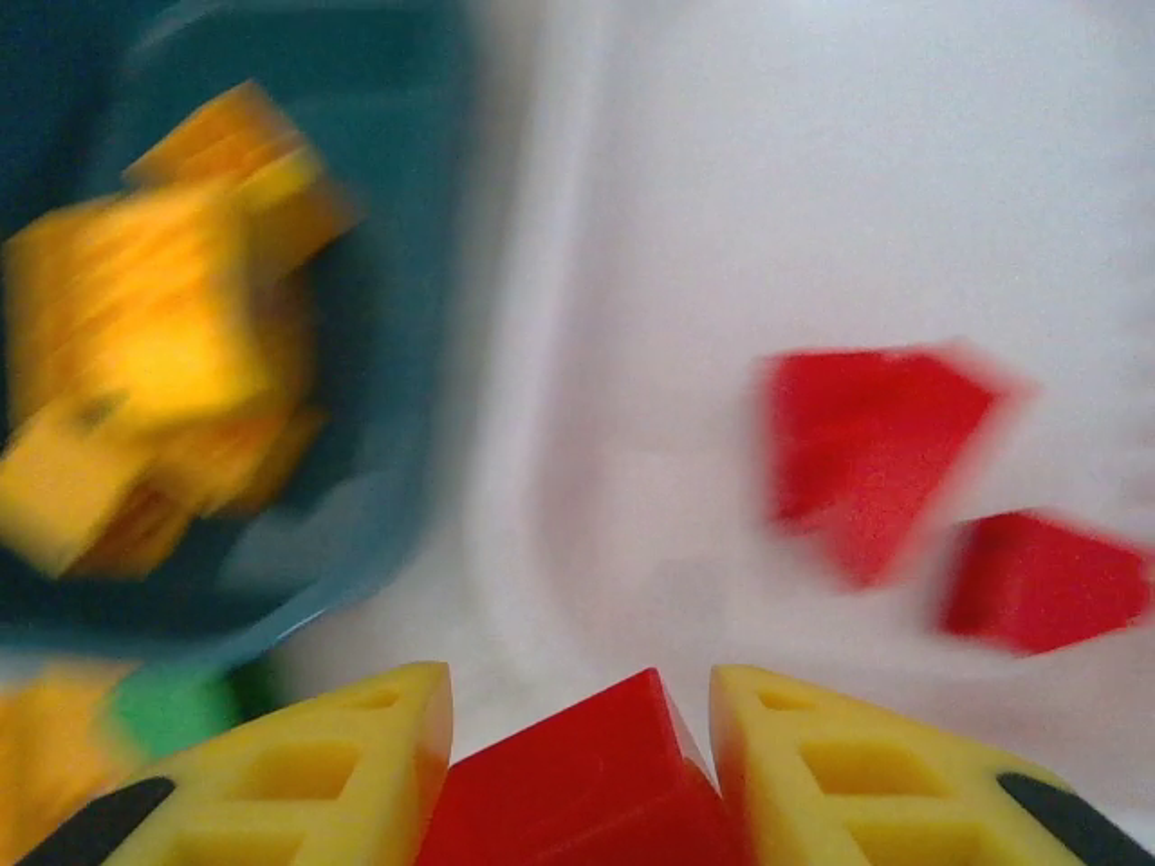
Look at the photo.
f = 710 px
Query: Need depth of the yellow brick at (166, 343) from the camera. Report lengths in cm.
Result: Roughly 16.1 centimetres.
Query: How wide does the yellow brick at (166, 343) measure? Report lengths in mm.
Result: Roughly 39 millimetres.
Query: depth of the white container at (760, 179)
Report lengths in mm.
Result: Roughly 215 millimetres.
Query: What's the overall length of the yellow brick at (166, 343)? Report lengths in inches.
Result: Roughly 2.2 inches.
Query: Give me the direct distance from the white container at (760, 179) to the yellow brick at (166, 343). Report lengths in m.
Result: Roughly 0.170 metres.
